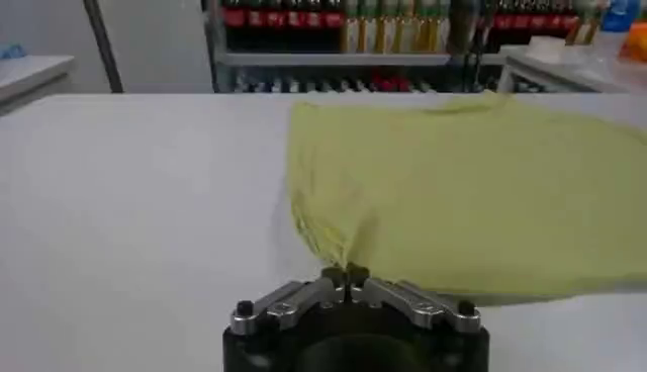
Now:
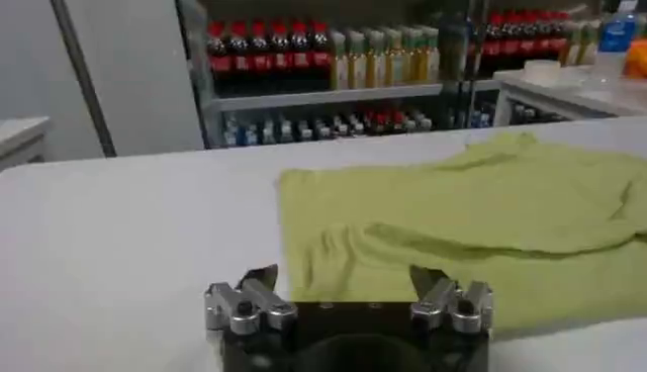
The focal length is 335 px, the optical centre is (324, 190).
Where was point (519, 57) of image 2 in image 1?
[527, 32]
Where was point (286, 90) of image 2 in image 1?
[297, 49]
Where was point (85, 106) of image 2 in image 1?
[97, 53]
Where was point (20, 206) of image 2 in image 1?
[64, 126]
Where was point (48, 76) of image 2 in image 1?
[61, 19]
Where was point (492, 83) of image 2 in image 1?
[498, 58]
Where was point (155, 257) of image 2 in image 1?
[182, 168]
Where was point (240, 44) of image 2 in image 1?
[254, 0]
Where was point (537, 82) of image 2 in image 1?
[540, 58]
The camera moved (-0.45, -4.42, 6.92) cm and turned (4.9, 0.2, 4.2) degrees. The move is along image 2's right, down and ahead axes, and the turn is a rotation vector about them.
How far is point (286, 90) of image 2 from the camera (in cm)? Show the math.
Match in image 1: (297, 49)
Lens distortion: small
With the camera's turn undone = (297, 49) rotated by (-4.9, -0.2, -4.2) degrees = (288, 84)
Disparity in y = 84 - 90 = -6 px, too small to triangulate
Depth by eye ~ 122.9 cm
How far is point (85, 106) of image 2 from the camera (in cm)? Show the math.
Match in image 1: (97, 53)
Lens distortion: small
With the camera's turn undone = (97, 53) rotated by (-4.9, -0.2, -4.2) degrees = (94, 101)
Disparity in x = 94 - 85 = 9 px, too small to triangulate
Depth by eye ~ 166.3 cm
